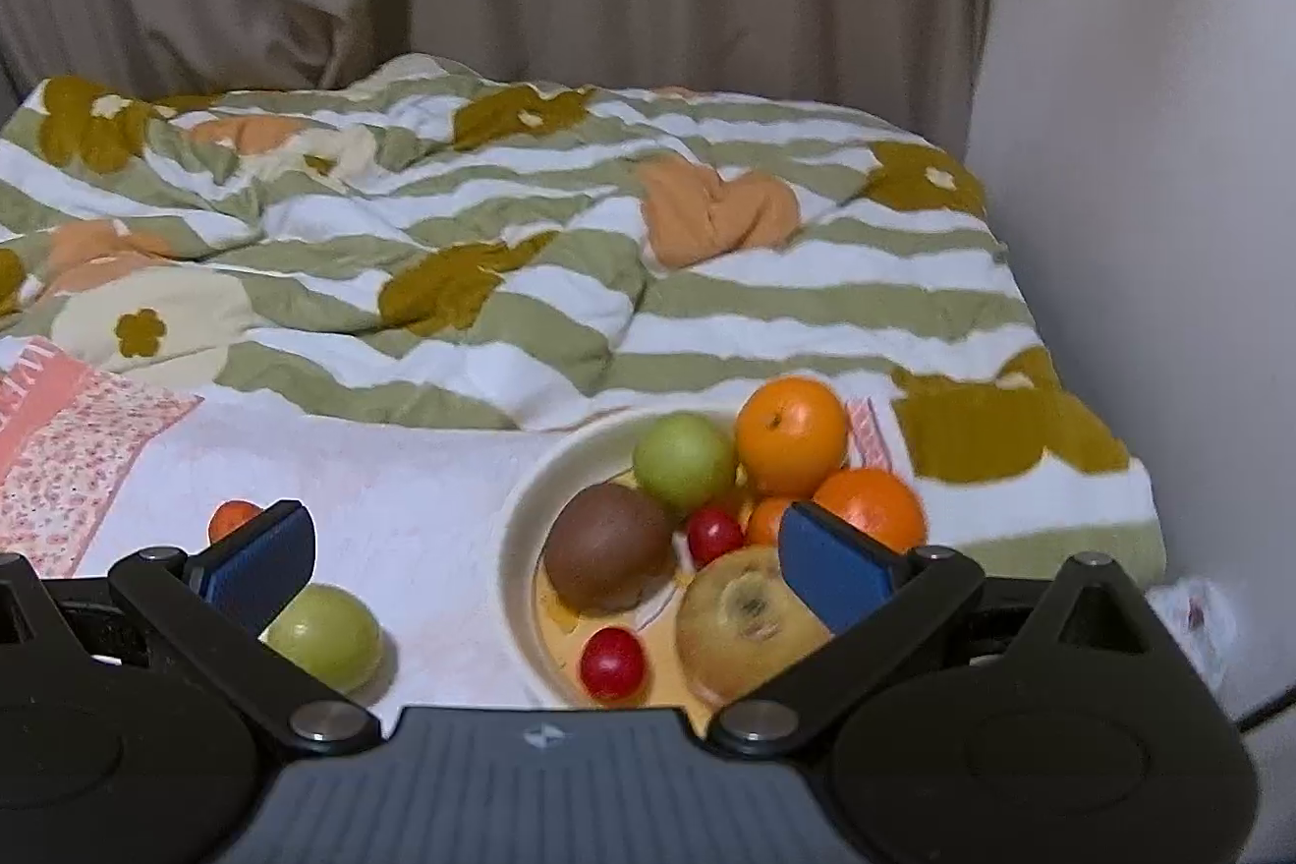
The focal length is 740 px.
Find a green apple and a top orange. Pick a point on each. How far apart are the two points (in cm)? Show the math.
Green apple: at (686, 464), depth ≈ 34.5 cm
Top orange: at (789, 432), depth ≈ 33.2 cm
Gap across the image ≈ 5.0 cm
Depth gap = 34.5 - 33.2 = 1.3 cm
Distance = √(gap across the image² + depth gap²) = √(5.0² + 1.3²) = 5.2 cm
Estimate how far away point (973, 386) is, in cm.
56.5
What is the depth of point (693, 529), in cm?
34.2
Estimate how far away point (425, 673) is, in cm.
31.6
